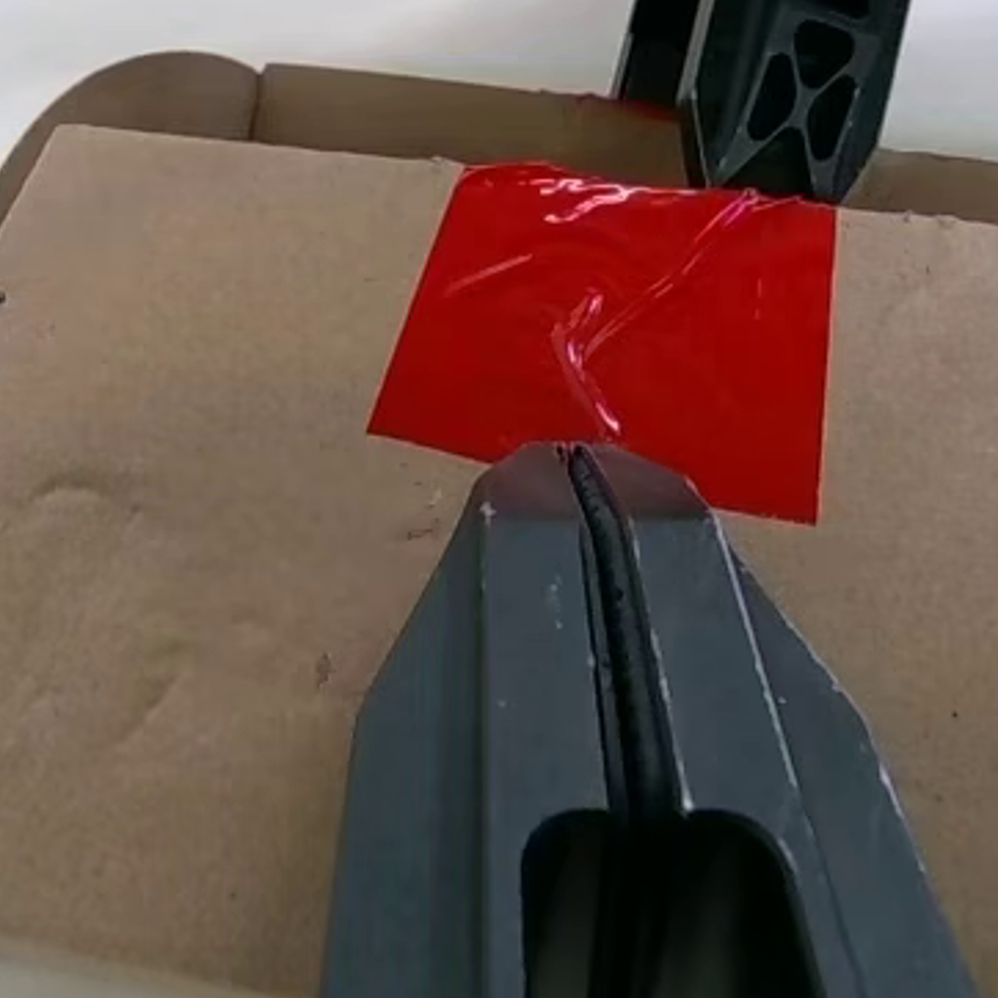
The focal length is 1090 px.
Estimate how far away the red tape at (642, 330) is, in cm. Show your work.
Actual size ≈ 4.4 cm
Endpoints: (420, 287), (826, 367)
Size in the image = √((826 - 420)² + (367 - 287)²) = 414 px
Distance from the camera = focal length · actual size / size in the image = 1090 · 4.4 / 414 = 11.6 cm
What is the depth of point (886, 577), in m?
0.099
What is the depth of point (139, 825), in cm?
8.9
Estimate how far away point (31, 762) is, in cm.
9.1
